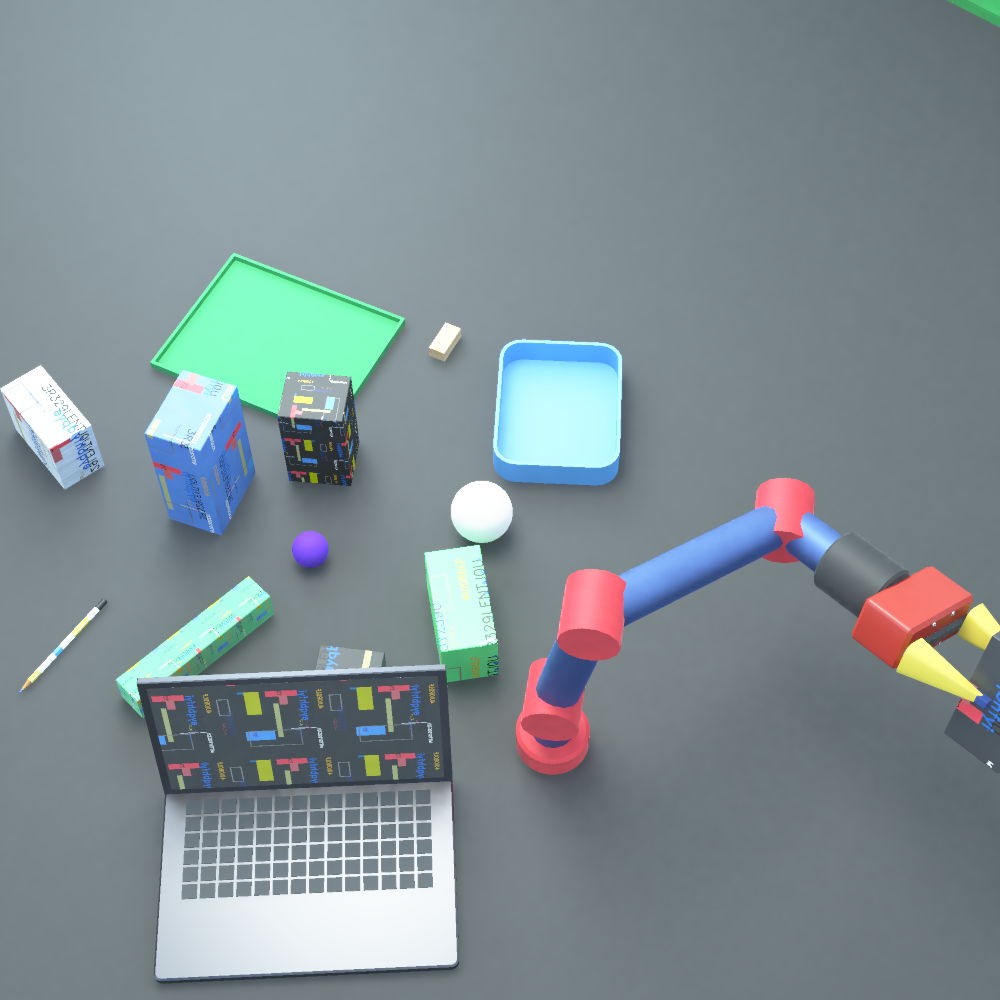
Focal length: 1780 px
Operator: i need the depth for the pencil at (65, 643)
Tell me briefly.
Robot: Looks like 2.04 m.
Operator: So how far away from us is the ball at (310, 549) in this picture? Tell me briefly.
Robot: Around 2.06 m.
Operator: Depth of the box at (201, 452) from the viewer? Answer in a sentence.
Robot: It's 1.98 m away.
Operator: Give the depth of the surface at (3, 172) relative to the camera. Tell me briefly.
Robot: Around 2.46 m.
